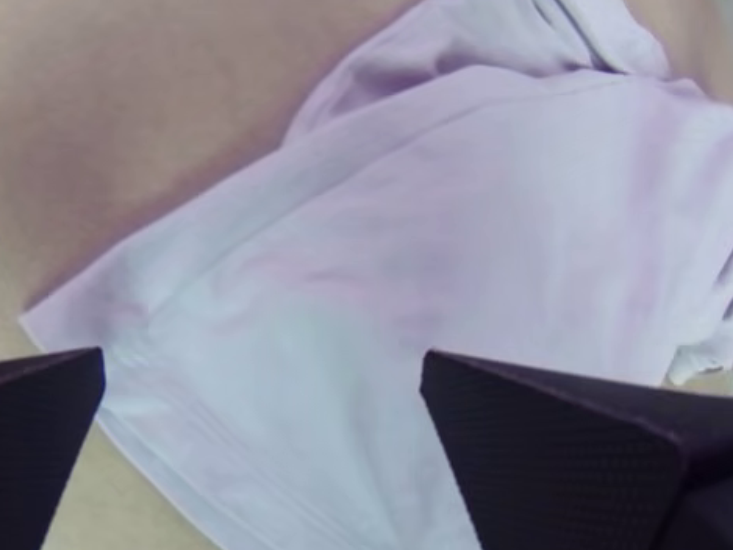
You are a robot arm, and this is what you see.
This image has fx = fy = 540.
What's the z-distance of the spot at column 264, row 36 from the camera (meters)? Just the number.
0.160

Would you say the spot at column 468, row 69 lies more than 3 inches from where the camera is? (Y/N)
Y

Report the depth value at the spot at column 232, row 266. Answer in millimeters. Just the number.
139

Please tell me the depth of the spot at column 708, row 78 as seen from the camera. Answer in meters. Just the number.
0.440

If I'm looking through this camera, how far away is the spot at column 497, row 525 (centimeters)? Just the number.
8.4

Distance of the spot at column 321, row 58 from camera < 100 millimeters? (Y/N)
N

